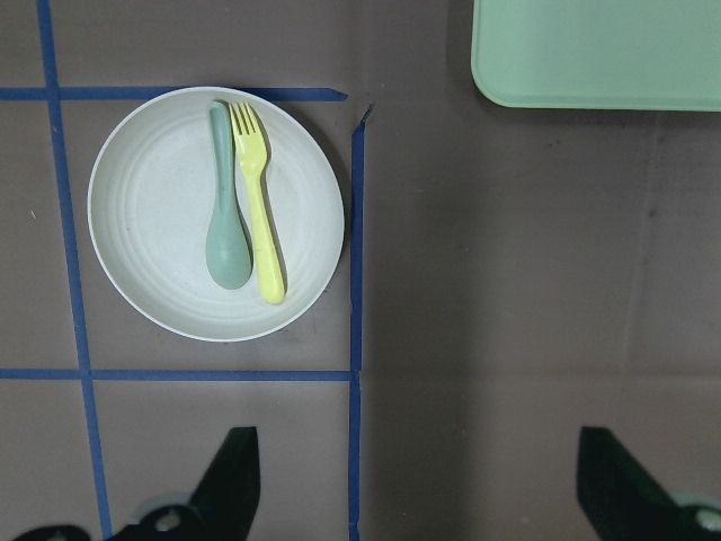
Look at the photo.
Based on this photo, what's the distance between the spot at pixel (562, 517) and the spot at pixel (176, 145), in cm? 48.5 cm.
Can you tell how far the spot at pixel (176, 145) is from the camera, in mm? 419 mm.
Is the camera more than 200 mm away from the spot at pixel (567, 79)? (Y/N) Y.
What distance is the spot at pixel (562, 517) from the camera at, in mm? 497 mm.
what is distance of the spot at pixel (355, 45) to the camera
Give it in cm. 40.4 cm.
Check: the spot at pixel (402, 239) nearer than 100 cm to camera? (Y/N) Y.
